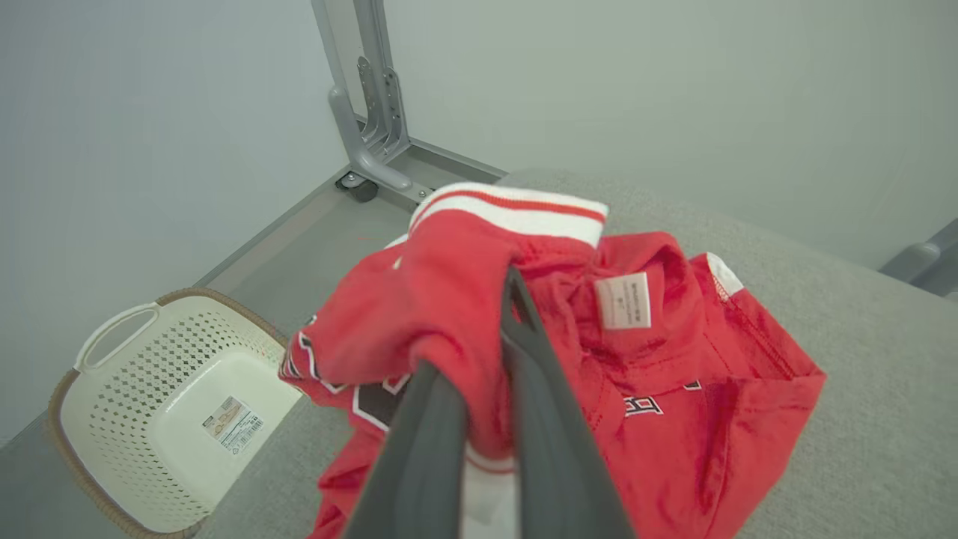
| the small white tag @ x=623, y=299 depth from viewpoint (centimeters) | 19.4 |
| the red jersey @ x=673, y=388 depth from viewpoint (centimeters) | 20.4 |
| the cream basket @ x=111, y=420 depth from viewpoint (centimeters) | 47.2 |
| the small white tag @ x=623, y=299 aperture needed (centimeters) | 2.5 |
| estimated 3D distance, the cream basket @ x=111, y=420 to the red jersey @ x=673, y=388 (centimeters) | 68.3 |
